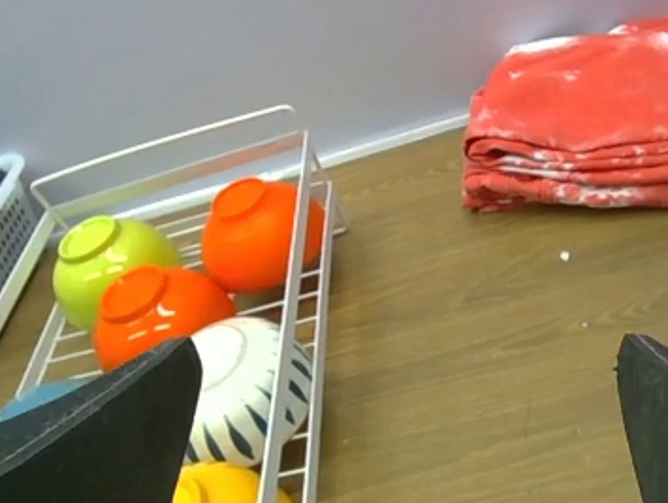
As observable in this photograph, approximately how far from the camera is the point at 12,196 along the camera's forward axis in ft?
2.694

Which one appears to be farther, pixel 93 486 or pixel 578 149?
pixel 578 149

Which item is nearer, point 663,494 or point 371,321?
point 663,494

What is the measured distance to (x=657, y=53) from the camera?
636mm

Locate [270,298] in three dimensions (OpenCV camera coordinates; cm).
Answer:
(-5.4, 4.1, 65.3)

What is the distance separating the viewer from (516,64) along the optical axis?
688 millimetres

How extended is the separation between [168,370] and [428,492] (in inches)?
14.32

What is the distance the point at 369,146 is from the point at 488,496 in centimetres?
44.5

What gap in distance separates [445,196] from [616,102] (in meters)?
0.174

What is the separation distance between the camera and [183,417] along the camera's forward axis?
14.6cm

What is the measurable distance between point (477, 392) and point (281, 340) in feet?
0.473

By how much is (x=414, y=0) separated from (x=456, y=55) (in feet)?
0.232

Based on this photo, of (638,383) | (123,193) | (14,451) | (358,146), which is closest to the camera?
(14,451)

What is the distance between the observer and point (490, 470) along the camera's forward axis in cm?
45.9

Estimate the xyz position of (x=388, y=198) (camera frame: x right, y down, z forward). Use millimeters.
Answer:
(54, -51, 713)

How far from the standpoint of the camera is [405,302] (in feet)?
1.972

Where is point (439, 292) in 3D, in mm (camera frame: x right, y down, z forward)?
(86, 33, 592)

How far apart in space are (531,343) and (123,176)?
1.769 ft

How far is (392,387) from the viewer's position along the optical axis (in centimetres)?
54.1

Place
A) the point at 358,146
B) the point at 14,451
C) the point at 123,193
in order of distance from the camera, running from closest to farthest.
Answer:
the point at 14,451, the point at 123,193, the point at 358,146

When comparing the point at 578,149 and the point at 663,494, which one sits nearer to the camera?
the point at 663,494

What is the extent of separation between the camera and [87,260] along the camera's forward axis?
638 mm

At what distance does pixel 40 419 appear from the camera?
10.8 cm
